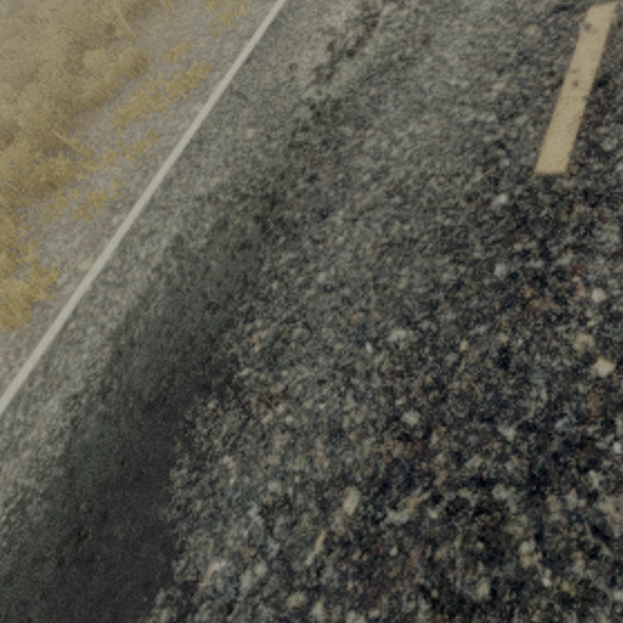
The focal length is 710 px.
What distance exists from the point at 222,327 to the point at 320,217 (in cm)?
95

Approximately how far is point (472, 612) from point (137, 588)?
66.7 inches

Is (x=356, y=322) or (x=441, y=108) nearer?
(x=356, y=322)

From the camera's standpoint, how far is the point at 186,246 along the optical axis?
209 inches

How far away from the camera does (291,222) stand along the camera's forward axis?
15.7 feet

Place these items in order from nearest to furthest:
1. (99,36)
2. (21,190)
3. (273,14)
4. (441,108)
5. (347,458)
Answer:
1. (347,458)
2. (441,108)
3. (273,14)
4. (21,190)
5. (99,36)

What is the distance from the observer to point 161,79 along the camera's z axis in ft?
26.2

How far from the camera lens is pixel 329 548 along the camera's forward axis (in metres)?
3.29

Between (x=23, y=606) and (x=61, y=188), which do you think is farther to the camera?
(x=61, y=188)

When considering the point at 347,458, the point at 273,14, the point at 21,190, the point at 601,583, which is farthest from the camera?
the point at 21,190

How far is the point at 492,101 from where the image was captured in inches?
176

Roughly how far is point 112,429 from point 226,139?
271 cm

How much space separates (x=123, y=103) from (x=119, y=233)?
276cm

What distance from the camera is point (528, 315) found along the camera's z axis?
3432 millimetres

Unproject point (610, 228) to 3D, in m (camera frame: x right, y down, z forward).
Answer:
(1.47, -0.43, 3.48)

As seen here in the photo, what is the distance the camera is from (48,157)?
8241 millimetres

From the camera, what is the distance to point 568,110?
4.07 meters

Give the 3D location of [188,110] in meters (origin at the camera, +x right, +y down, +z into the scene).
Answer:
(-1.26, -2.09, 7.11)

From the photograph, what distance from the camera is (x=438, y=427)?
3.34 meters

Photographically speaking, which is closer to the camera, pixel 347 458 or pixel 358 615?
pixel 358 615

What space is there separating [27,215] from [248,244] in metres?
3.74

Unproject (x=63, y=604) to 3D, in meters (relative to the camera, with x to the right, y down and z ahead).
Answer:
(-1.27, 1.46, 3.90)

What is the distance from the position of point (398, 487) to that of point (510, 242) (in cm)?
139
